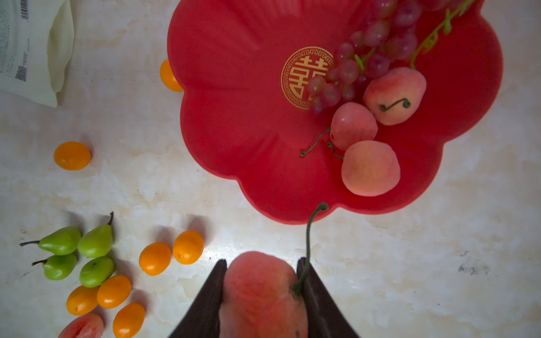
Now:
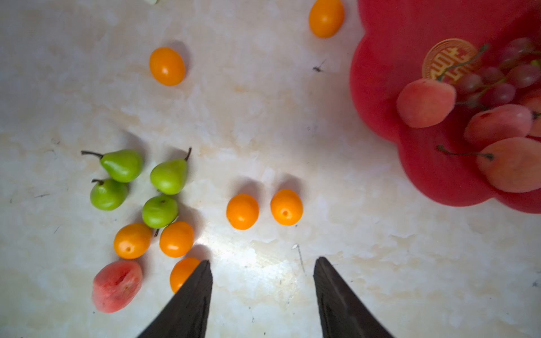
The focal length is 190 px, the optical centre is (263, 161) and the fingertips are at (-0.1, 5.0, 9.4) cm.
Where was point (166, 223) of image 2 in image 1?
[101, 281]
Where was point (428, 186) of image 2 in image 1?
[275, 211]
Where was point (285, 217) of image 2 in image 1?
[183, 258]
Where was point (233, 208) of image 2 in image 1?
[141, 260]
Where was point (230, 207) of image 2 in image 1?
[140, 259]
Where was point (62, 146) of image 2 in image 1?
[28, 234]
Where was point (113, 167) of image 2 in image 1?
[50, 247]
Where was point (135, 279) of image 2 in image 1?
[92, 329]
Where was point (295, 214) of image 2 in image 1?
[193, 252]
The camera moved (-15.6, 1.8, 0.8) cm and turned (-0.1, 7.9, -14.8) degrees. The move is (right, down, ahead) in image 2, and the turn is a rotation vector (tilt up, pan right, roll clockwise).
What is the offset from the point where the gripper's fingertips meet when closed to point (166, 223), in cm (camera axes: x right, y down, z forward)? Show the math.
In image 1: (101, 281)
Lens distortion: small
Corrected for the turn = (101, 281) rotated by (0.1, -7.9, 14.8) degrees = (18, 243)
Disparity in x = 18 - 166 = -148 px
Pixels from centre = 18 - 263 = -245 px
Depth = (focal length · move right - pixels from centre · move ahead) / disparity = (190 · (-15.6) - (-245) · 0.8) / (-148) = (-2964 - (-196)) / (-148) = -2768 / (-148) = 18.7 cm
Right of the camera ≈ -9.6 cm
Down from the camera ≈ 5.7 cm
Offset = (right, down, depth) - fingertips = (-9.6, 5.7, 18.7) - (-0.1, 5.0, 9.4) = (-9.5, 0.7, 9.3) cm
Is that point where the fingertips would close? no
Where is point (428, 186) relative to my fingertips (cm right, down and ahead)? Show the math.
In image 1: (275, 211)
Lens distortion: small
Corrected for the turn = (275, 211) rotated by (0.1, -7.9, 14.8) degrees = (236, 209)
Disparity in x = 236 - 428 = -192 px
Pixels from centre = 236 - 263 = -27 px
Depth = (focal length · move right - pixels from centre · move ahead) / disparity = (190 · (-15.6) - (-27) · 0.8) / (-192) = (-2964 - (-21.6)) / (-192) = -2942.4 / (-192) = 15.3 cm
Right of the camera = (x - centre x) · depth / focal length = (428 - 263) · 15.3 / 190 = 13.3 cm
Down from the camera = (y - centre y) · depth / focal length = (186 - 161) · 15.3 / 190 = 2.0 cm
Offset = (right, down, depth) - fingertips = (13.3, 2.0, 15.3) - (-0.1, 5.0, 9.4) = (13.4, -3.0, 5.9) cm
Is that point where the fingertips would close? no
